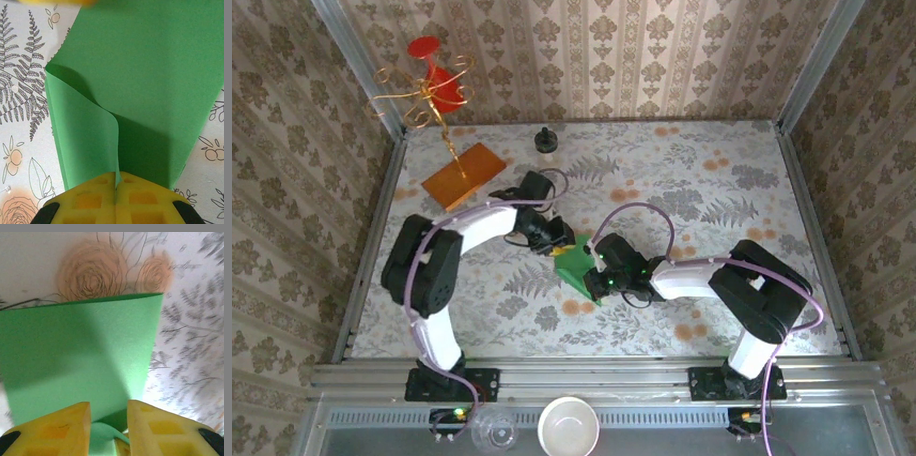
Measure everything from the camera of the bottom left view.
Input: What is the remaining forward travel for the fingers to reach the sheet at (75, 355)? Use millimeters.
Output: 23 mm
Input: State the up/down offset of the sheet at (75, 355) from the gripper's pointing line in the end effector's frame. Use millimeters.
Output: 18 mm up
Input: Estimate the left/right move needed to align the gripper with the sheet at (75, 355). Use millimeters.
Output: 19 mm to the left
